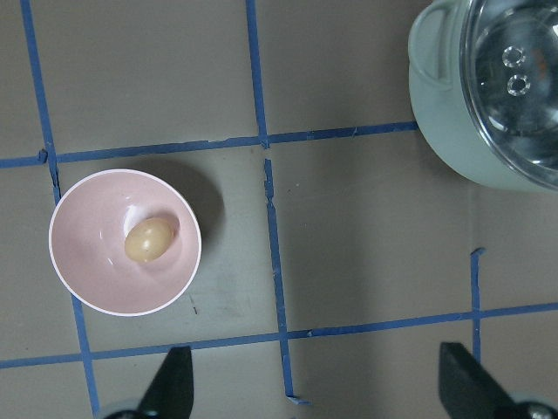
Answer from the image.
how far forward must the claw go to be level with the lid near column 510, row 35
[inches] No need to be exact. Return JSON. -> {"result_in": 11}
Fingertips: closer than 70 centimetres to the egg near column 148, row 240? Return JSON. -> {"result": true}
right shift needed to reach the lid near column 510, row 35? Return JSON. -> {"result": true}
